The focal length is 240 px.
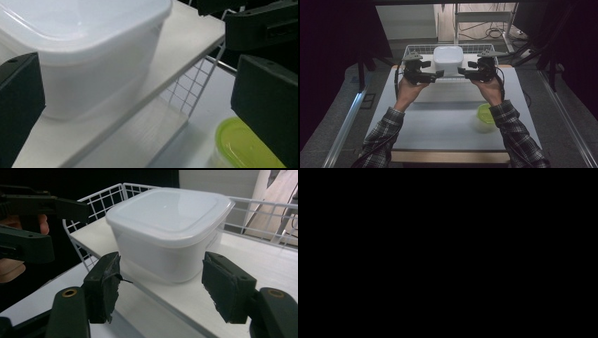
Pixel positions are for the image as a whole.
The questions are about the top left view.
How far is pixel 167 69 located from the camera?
0.721ft

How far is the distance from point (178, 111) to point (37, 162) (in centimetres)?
32.6

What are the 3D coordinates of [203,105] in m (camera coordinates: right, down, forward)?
(0.104, 0.041, 0.488)

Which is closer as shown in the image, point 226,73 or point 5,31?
point 5,31

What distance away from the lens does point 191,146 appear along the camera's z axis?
1.353ft

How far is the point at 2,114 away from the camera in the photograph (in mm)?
66

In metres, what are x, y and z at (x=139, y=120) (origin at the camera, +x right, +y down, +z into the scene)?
(-0.018, 0.061, 0.407)

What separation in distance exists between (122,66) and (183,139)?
282 millimetres

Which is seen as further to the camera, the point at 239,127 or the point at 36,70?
the point at 239,127

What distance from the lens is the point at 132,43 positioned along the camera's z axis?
15.9 cm

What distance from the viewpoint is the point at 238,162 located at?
1.103 feet

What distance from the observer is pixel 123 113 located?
0.17 metres

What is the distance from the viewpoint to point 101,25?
0.449ft

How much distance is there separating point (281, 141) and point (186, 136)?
0.35m

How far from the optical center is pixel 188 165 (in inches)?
15.19

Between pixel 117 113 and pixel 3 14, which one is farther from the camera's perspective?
pixel 117 113

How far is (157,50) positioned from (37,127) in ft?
0.45
